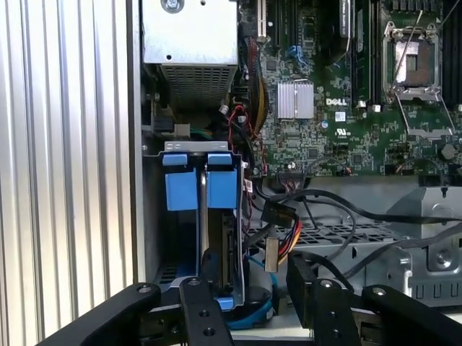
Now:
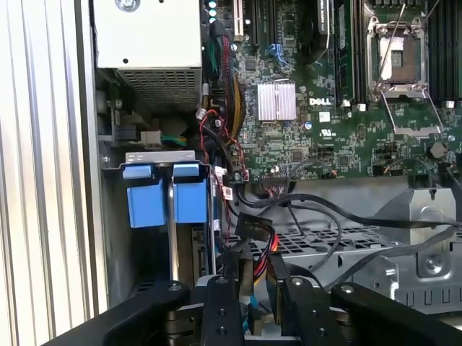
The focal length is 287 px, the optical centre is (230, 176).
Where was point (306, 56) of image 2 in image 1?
[325, 58]
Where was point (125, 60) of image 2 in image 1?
[169, 57]
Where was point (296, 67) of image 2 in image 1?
[314, 68]
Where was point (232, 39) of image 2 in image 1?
[256, 40]
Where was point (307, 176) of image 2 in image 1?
[322, 173]
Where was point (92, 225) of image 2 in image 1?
[134, 206]
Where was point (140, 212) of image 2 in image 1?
[176, 196]
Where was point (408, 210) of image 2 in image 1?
[420, 206]
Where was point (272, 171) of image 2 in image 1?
[289, 167]
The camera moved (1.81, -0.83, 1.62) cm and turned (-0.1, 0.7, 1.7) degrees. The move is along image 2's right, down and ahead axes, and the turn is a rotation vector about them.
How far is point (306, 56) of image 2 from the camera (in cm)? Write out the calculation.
Same point in image 1: (325, 58)
Lens distortion: small
Without the rotation = (325, 58) rotated by (0.1, -0.7, -1.7) degrees = (318, 55)
Disparity in x = 318 − 306 = 12 px
Pixels from centre = 318 − 230 = 88 px
Depth = (focal length × move right − pixels from centre × move ahead) ÷ disparity = (287 × 1.81 − 88 × 1.62) ÷ 12 = (519.47 − 142.56) ÷ 12 = 376.91 ÷ 12 = 31.4 cm
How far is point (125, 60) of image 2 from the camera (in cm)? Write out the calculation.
Same point in image 1: (169, 57)
Lens distortion: small
Without the rotation = (169, 57) rotated by (0.1, -0.7, -1.7) degrees = (162, 58)
Disparity in x = 162 − 125 = 37 px
Pixels from centre = 162 − 230 = -68 px
Depth = (focal length × move right − pixels from centre × move ahead) ÷ disparity = (287 × 1.81 − (-68) × 1.62) ÷ 37 = (519.47 − (-110.16)) ÷ 37 = 629.63 ÷ 37 = 17.0 cm
